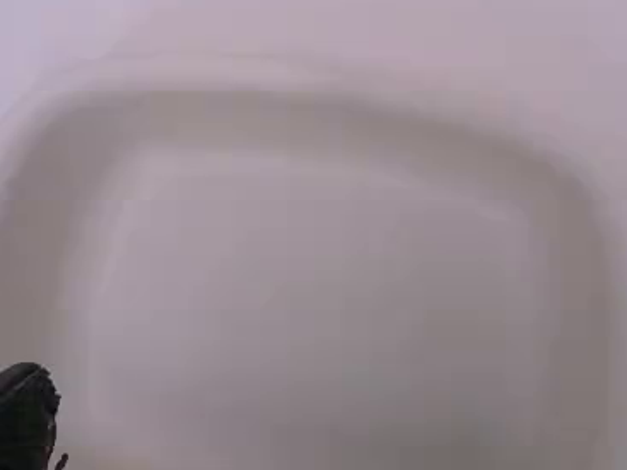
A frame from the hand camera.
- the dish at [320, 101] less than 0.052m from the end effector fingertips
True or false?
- false
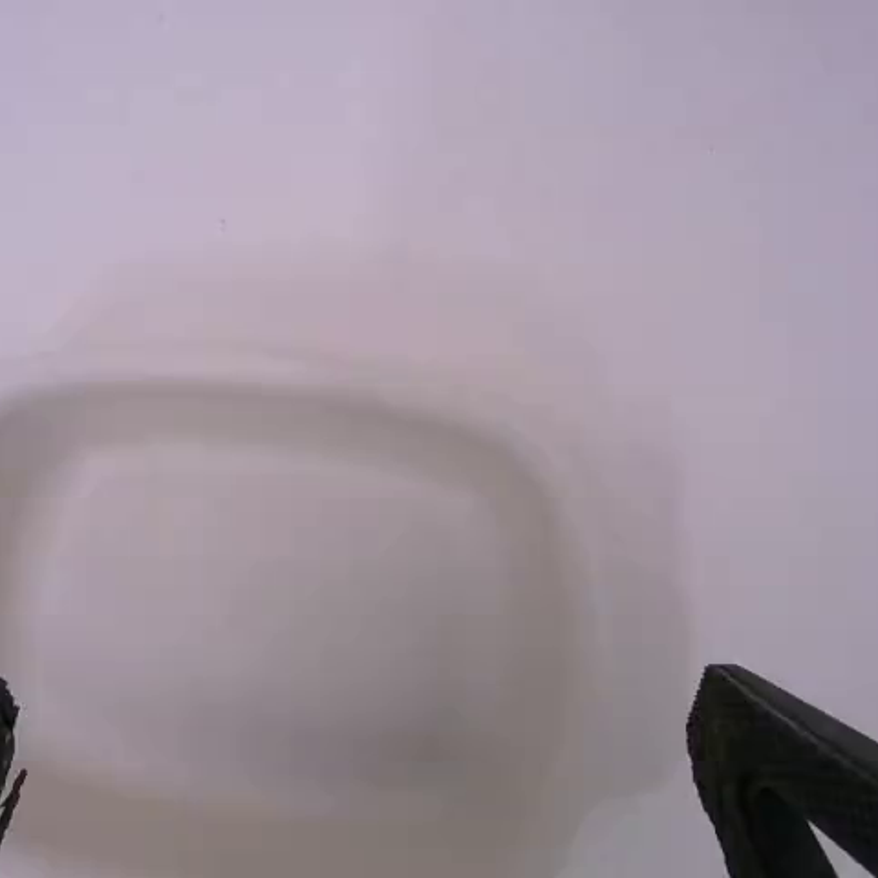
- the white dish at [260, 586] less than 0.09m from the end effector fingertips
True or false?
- false
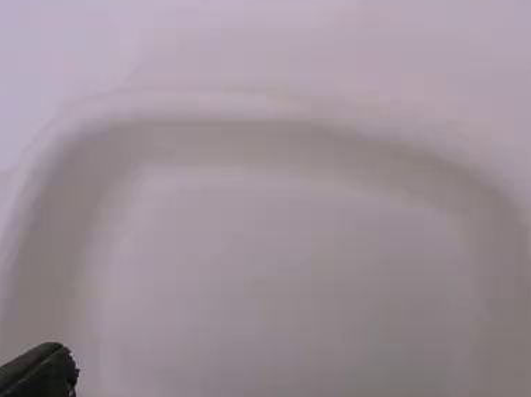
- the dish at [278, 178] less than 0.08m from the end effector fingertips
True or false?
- false
